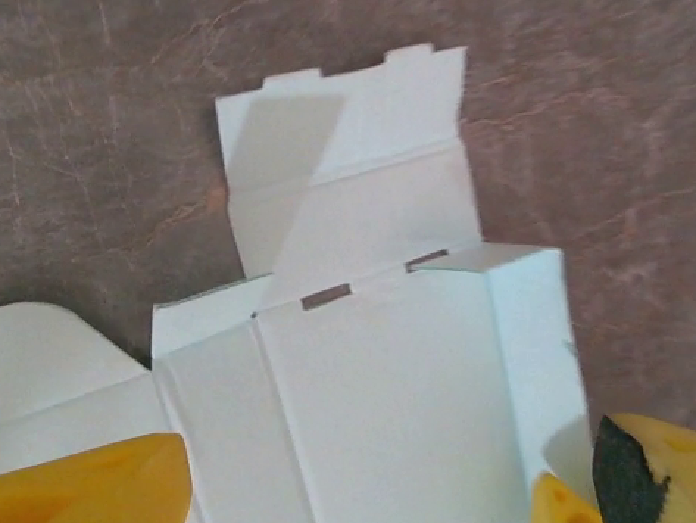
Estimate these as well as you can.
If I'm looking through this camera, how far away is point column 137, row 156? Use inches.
7.6 in
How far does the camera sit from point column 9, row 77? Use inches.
7.0 in
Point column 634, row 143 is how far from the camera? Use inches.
10.7 in
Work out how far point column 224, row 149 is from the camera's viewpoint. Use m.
0.203 m
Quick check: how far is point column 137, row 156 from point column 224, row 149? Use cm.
2.8 cm
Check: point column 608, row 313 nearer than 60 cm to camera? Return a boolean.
true
